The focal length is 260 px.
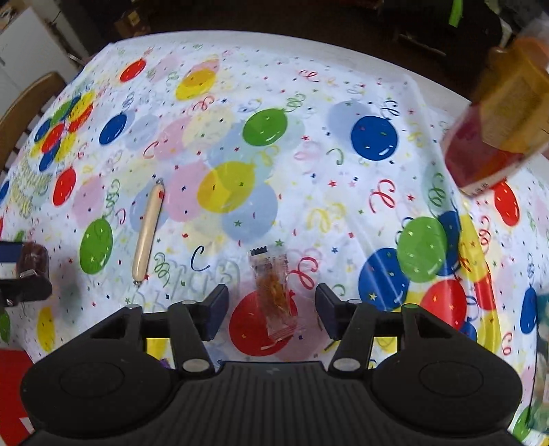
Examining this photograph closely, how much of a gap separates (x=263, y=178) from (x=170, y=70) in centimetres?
20.7

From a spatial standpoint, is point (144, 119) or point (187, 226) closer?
point (187, 226)

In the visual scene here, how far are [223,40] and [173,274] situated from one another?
11.51 inches

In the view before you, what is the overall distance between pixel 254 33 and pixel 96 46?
218.7cm

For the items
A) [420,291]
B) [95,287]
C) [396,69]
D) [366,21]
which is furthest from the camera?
[366,21]

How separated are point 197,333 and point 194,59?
1.028 ft

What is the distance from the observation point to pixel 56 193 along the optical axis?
0.221 metres

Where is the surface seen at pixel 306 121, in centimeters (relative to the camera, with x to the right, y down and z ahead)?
(3.1, -9.5, 21.3)

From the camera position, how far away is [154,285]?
18.1 centimetres

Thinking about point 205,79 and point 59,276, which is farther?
point 205,79

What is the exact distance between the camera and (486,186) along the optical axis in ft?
0.503

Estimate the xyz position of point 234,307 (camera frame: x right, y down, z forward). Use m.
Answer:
(-0.026, 0.055, 0.173)

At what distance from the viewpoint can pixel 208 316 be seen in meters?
0.100

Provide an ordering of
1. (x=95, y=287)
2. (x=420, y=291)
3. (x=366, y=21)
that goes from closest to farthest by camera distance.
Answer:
(x=420, y=291), (x=95, y=287), (x=366, y=21)

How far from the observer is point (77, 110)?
0.263 meters

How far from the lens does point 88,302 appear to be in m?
0.181

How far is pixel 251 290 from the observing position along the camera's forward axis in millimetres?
175

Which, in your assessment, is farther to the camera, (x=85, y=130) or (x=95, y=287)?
(x=85, y=130)

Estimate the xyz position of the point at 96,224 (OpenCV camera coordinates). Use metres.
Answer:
(-0.166, -0.004, 0.203)

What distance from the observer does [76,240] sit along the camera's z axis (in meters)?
0.200

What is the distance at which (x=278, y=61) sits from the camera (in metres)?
0.242

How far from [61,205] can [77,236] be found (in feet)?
0.181

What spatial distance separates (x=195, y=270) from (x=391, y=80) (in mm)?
268
